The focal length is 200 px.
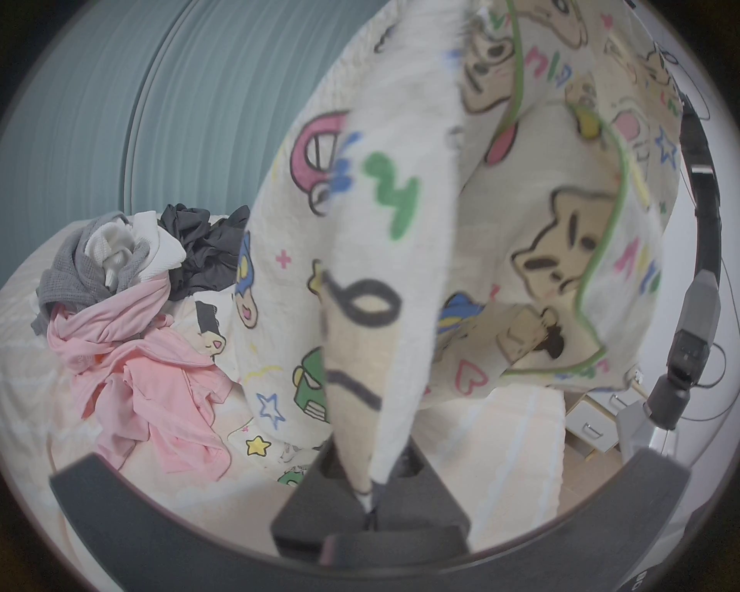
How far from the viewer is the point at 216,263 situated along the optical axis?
13.33 inches

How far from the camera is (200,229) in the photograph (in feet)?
0.965

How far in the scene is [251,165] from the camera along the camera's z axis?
98.4 cm

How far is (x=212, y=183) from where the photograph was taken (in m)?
0.893

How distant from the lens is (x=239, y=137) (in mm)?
850

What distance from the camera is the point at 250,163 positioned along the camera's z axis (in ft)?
3.206
